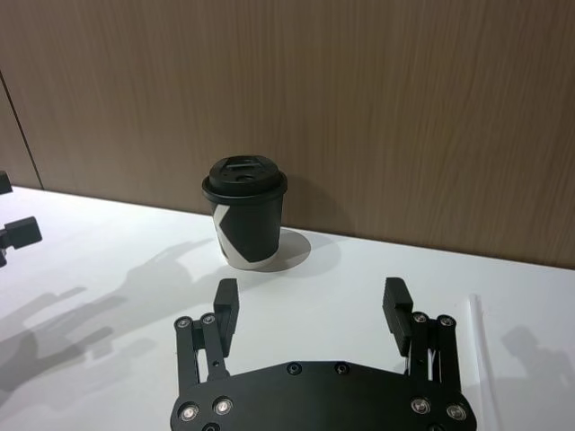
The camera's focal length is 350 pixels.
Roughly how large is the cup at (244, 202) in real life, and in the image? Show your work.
Real size ≈ 12.4 cm
Edge pixels: (244, 155), (244, 268)
Apparent size = 268 − 155 = 113 px
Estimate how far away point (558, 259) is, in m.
0.384
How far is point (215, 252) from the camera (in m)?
0.424
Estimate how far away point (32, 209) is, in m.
0.537
